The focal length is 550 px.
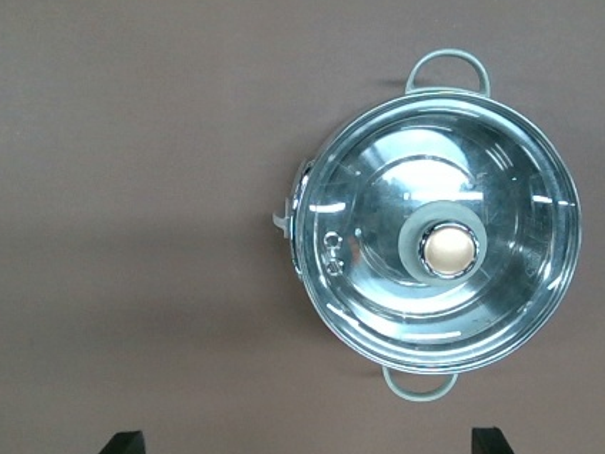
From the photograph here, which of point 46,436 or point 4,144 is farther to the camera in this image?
point 46,436

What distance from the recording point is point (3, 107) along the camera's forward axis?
59.9cm

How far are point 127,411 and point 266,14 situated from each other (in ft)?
1.51

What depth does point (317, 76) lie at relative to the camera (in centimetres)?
57.1

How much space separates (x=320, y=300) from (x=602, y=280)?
1.071 feet

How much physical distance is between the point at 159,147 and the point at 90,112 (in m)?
0.08

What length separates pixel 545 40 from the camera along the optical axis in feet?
1.80

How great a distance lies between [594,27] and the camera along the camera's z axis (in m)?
0.54

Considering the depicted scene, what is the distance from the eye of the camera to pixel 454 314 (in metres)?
0.54

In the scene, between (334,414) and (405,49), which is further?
(334,414)

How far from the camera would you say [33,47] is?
58.8 centimetres

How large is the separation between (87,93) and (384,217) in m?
0.33

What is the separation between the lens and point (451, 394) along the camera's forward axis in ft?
2.00

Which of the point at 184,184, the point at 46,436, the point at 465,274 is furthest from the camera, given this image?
the point at 46,436

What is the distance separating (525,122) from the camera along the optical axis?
438 mm

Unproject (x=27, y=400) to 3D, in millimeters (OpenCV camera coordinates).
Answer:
(-310, 197, 644)

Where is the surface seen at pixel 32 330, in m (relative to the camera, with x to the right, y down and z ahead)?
(-0.299, 0.115, 0.632)

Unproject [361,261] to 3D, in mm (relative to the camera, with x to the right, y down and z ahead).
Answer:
(60, 35, 547)

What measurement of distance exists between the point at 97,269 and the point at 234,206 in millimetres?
166

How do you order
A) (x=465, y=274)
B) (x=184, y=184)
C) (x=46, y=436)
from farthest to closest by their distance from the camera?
1. (x=46, y=436)
2. (x=184, y=184)
3. (x=465, y=274)

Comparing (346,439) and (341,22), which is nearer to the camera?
(341,22)

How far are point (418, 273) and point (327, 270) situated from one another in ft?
0.29

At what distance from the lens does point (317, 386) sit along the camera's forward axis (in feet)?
2.03
